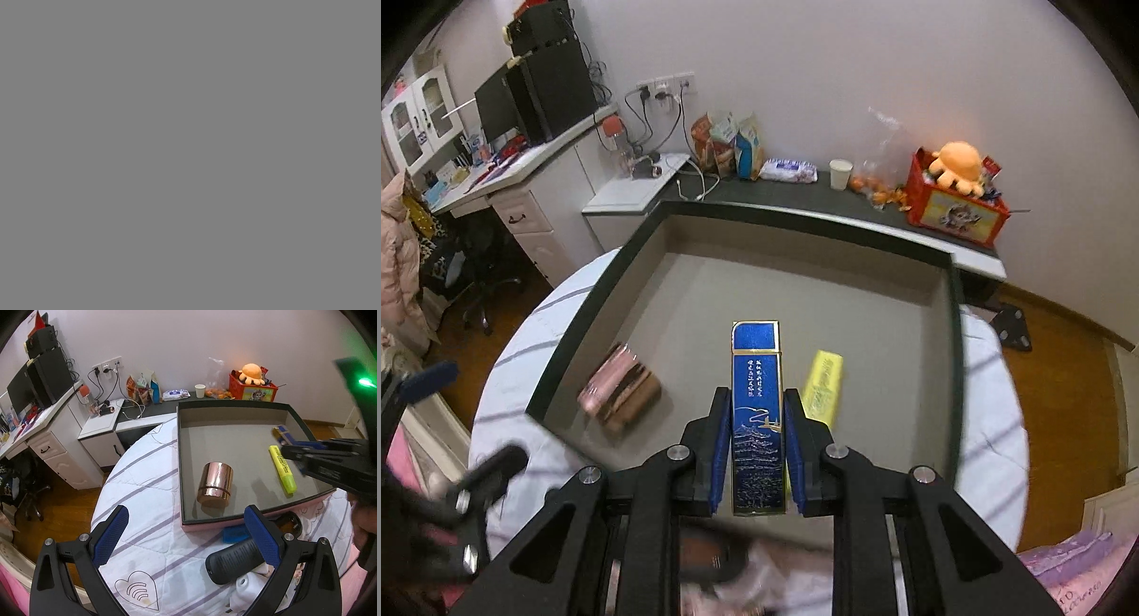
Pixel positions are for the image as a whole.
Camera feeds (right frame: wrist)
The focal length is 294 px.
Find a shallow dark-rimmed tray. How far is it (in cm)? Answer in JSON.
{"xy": [808, 285], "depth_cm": 26.6}
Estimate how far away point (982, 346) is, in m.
0.221
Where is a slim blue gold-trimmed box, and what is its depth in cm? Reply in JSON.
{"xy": [758, 408], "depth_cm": 10.1}
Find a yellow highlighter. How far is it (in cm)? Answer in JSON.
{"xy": [824, 379], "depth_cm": 20.3}
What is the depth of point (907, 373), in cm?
21.4
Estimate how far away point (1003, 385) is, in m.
0.196
